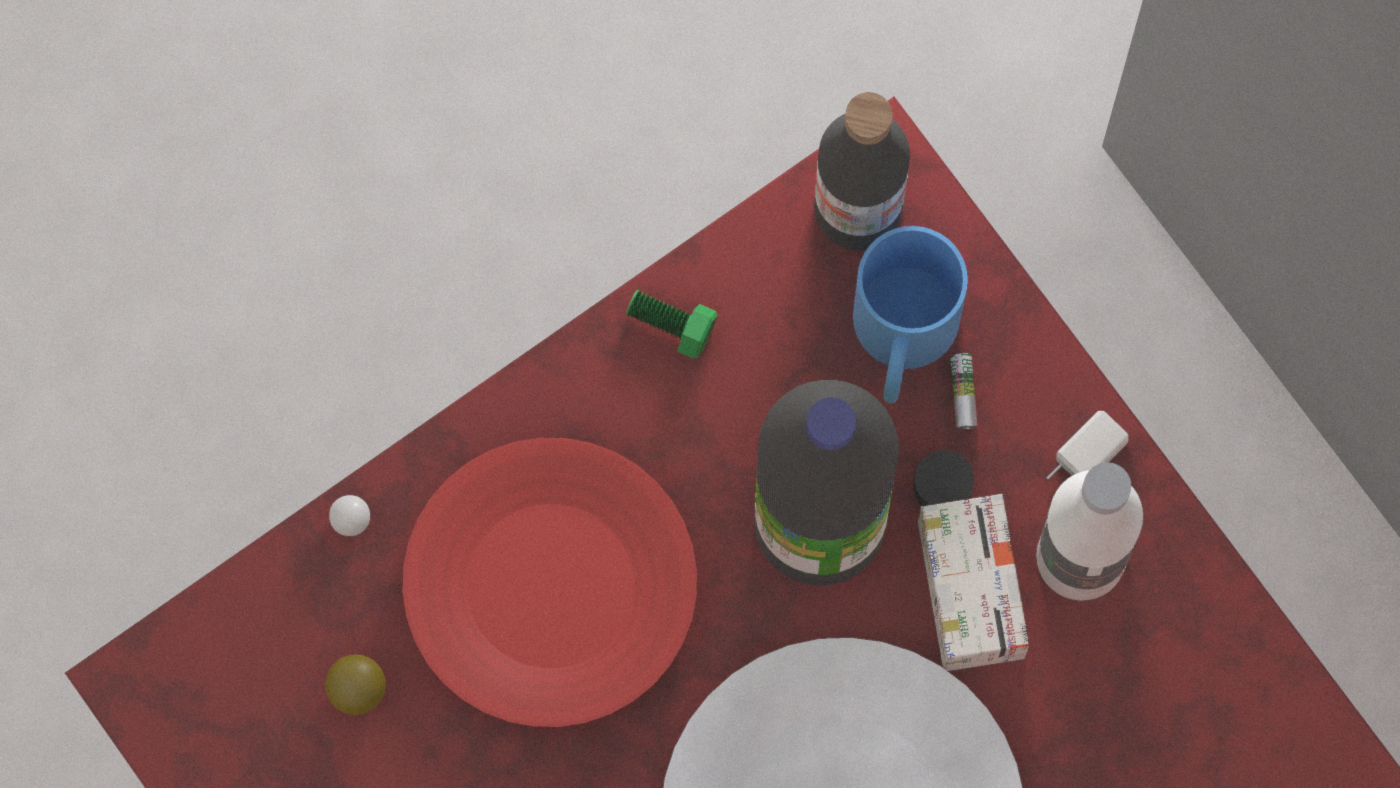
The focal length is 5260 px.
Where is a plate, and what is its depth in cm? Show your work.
Position in the image: (549, 582)
Edges: (403, 582), (696, 582)
Size in the image = 696 - 403 = 293 px
Physical size: about 19.5 cm
Depth = focal length * physical size / size in the image = 5260 * 19.5 / 293 = 350.1 cm
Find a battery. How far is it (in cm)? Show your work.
Position in the image: (963, 391)
Edges: (960, 354), (967, 430)
Size in the image = sqrt((967 - 960)^2 + (430 - 354)^2) = 76 px
Physical size: about 5.2 cm
Depth = focal length * physical size / size in the image = 5260 * 5.2 / 76 = 359.9 cm
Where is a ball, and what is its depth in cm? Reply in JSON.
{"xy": [349, 515], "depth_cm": 349.9}
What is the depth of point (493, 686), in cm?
348.7
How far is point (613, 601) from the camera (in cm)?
351.0
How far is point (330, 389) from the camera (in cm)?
424.6
